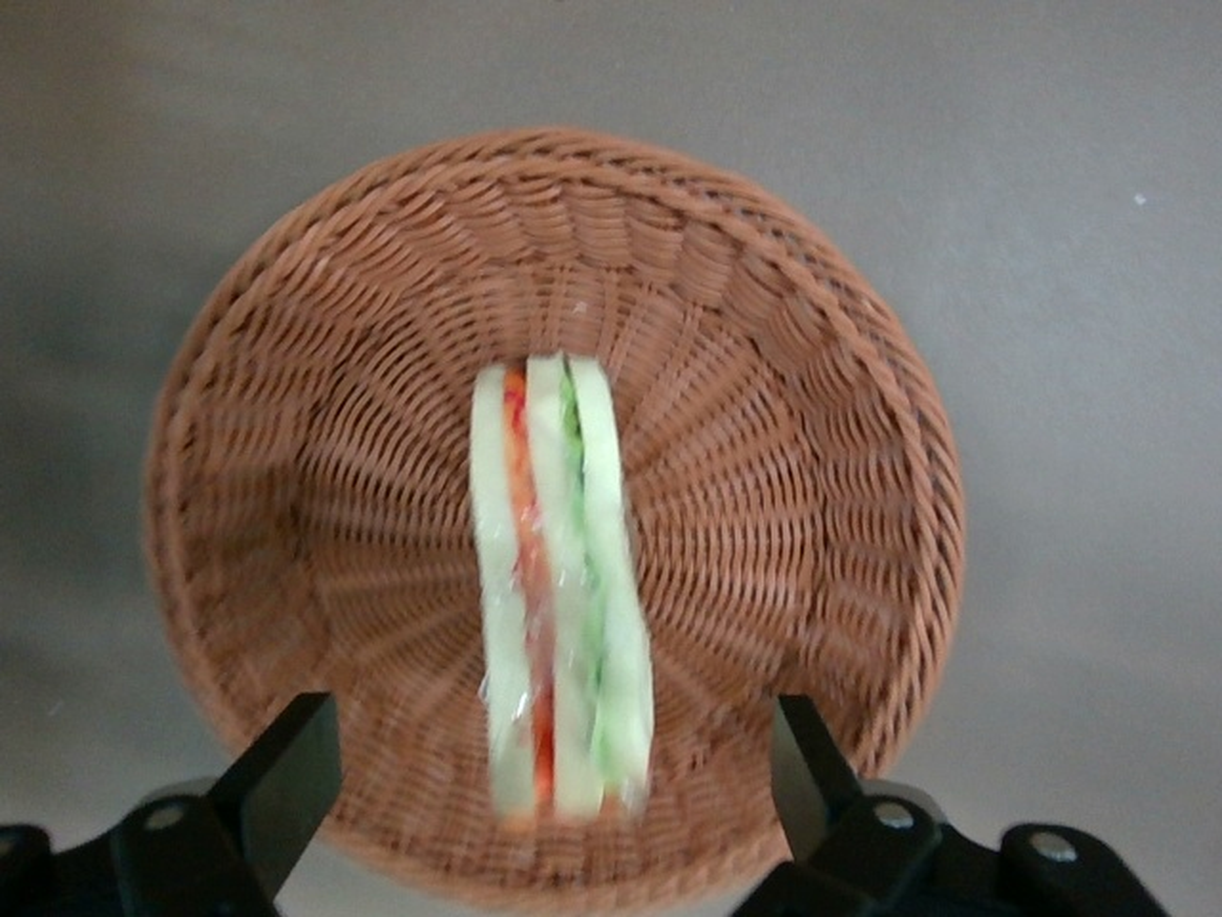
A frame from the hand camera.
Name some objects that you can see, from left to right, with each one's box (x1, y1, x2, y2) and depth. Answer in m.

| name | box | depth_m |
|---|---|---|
| brown wicker basket | [147, 130, 964, 913] | 0.289 |
| wrapped sandwich | [470, 355, 653, 821] | 0.213 |

